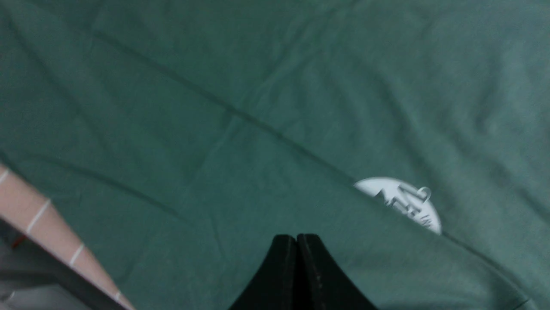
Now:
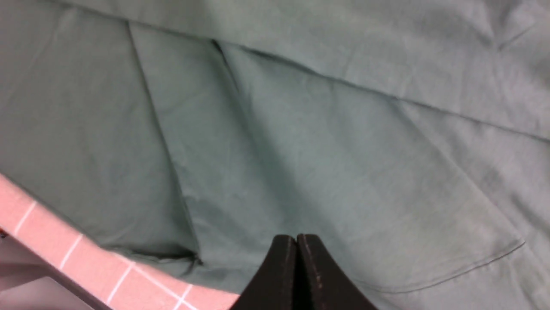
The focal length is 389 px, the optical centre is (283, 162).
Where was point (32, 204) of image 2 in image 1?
[45, 207]
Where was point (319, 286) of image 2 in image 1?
on the gripper
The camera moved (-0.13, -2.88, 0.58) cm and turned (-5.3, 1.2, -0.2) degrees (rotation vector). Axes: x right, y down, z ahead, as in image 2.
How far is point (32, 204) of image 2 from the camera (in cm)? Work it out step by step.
Same point in image 1: (45, 207)
Lens distortion: small
Without the rotation = (45, 207) rotated by (5.3, -1.2, 0.2) degrees = (35, 170)
Shift in y = 170 − 204 = -34 px
Pixels from centre = 170 − 162 = 8 px
Depth = (focal length × move down − pixels from centre × move ahead) ÷ shift = (389 × (-2.88) − 8 × 0.58) ÷ (-34) = (-1120.32 − 4.64) ÷ (-34) = -1124.96 ÷ (-34) = 33.1 cm
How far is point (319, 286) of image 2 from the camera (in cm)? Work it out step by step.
Same point in image 1: it moves with the camera, so can't triangulate
Depth ≈ 8.5 cm
